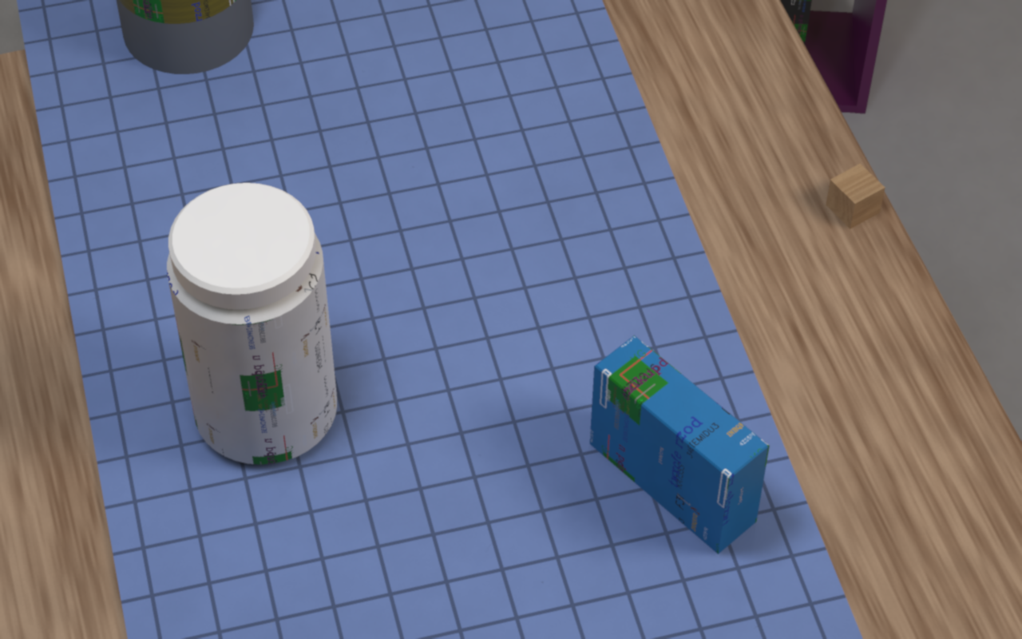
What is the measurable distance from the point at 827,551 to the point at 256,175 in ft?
1.242

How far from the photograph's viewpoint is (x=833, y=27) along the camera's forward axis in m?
2.580

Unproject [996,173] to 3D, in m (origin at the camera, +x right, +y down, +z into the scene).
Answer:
(0.544, -0.163, 2.455)

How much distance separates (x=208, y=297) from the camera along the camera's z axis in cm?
98.3

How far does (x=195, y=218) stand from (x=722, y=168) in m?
0.338

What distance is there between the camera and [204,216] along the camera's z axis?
1.003m

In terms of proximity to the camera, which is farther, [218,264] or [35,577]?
[35,577]

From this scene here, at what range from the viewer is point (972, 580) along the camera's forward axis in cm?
105.0

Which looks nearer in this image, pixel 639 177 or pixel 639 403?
pixel 639 403

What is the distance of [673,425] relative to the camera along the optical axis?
40.15 inches

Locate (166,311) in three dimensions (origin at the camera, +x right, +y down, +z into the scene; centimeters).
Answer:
(-18.0, -0.4, 114.4)

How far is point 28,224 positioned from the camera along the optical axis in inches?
46.63

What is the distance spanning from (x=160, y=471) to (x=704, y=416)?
27.2 centimetres

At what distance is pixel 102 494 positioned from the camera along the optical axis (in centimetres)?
107.4

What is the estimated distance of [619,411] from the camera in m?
1.049

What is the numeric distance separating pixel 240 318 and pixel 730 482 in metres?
0.236

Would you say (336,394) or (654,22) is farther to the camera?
(654,22)

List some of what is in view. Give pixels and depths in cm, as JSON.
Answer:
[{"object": "cube", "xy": [855, 196], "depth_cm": 117.2}, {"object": "box", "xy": [677, 443], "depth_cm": 102.2}]
